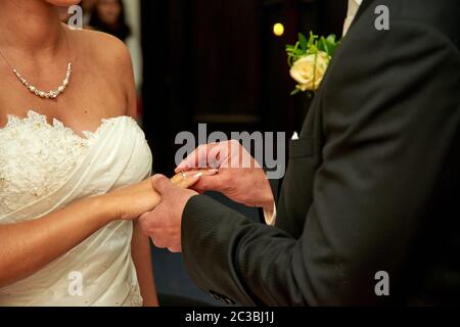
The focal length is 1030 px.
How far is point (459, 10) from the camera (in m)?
0.92
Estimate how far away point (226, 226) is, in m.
1.00
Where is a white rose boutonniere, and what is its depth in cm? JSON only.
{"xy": [310, 60], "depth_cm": 165.6}
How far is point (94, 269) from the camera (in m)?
1.30
